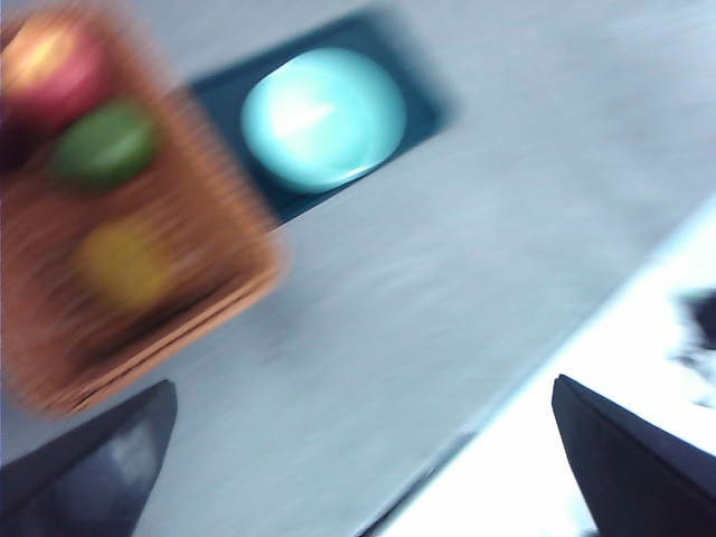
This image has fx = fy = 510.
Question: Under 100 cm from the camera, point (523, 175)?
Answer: Yes.

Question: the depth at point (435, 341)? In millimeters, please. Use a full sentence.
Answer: The range from the camera to point (435, 341) is 470 mm.

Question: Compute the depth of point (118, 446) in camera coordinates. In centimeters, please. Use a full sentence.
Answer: In camera coordinates, point (118, 446) has a depth of 9.8 cm.

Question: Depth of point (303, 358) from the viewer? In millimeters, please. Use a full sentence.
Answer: From where the picture was taken, point (303, 358) is about 436 mm away.

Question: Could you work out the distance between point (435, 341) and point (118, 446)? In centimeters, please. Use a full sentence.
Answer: Measured point to point, point (435, 341) and point (118, 446) are 39.0 cm apart.

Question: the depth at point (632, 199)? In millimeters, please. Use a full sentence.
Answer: From the viewpoint of this photo, point (632, 199) is 587 mm away.

